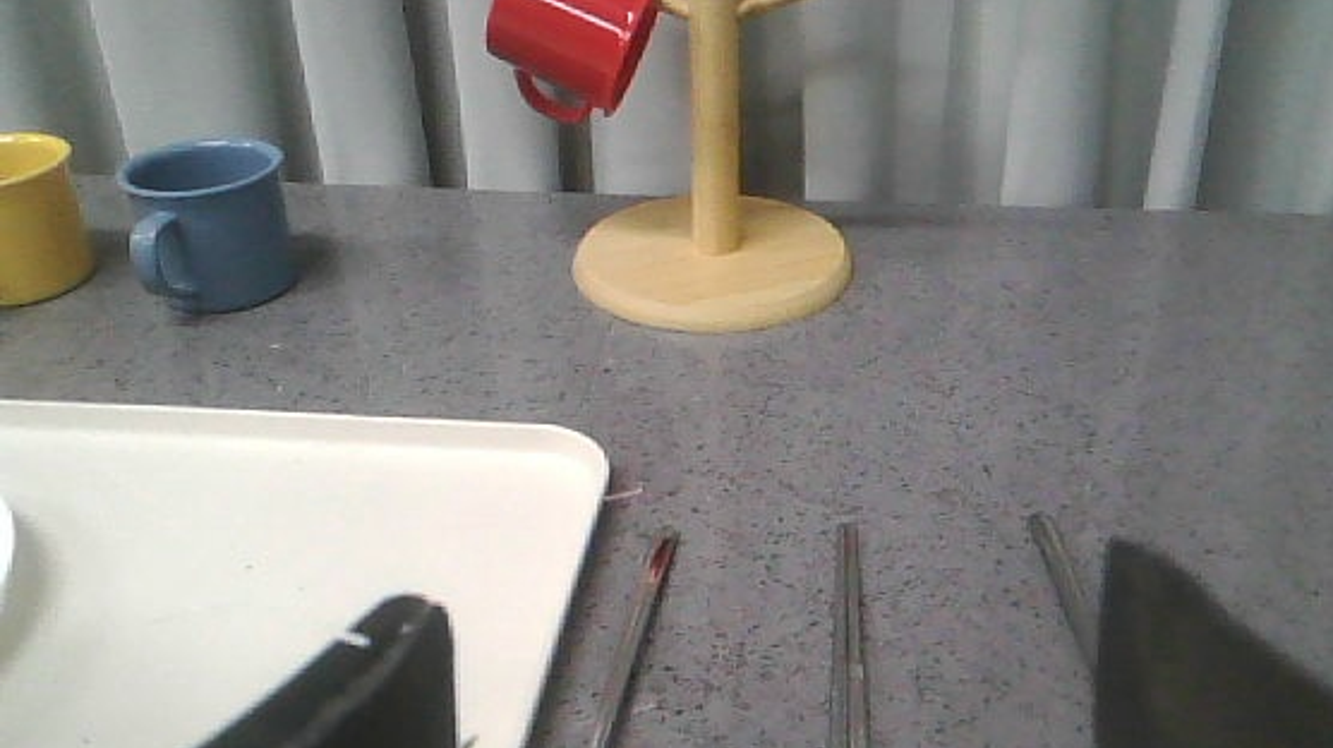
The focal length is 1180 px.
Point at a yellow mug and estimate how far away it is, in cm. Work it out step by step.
Location: (44, 245)
Endpoints: (46, 135), (46, 298)
Size in the image = 298 − 135 = 163 px
True size ≈ 8.4 cm
Distance from the camera = focal length × true size ÷ size in the image = 1180 × 8.4 ÷ 163 = 60.8 cm
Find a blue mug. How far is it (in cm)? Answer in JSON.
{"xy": [209, 245], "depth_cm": 56.7}
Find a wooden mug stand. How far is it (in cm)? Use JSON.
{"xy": [715, 257], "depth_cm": 62.0}
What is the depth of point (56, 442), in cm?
48.7
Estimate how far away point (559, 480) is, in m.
0.466
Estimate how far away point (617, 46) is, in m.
0.551
